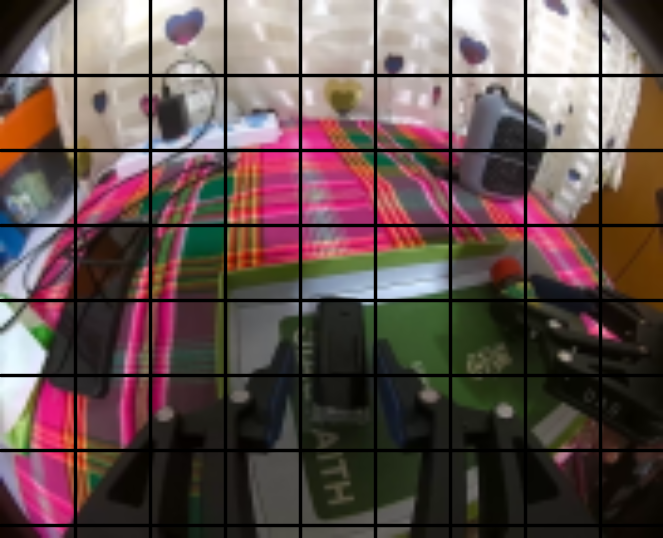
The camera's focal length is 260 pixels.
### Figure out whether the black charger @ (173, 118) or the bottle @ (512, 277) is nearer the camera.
It's the bottle.

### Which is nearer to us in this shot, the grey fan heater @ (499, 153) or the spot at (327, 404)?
The spot at (327, 404) is nearer.

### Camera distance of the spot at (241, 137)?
Approximately 28.5 cm.

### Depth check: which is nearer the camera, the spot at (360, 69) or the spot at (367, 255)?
It's the spot at (367, 255).

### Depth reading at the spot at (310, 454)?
It's 10.3 cm away.

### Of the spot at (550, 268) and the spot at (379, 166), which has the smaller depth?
Closer: the spot at (550, 268)

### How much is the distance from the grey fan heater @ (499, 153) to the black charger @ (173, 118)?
Around 40.8 cm, point to point.

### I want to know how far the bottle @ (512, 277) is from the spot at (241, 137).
34.0 cm

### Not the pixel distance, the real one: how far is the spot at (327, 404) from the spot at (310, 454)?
I get 3.2 cm.

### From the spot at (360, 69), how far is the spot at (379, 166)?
That's roughly 22.1 cm.

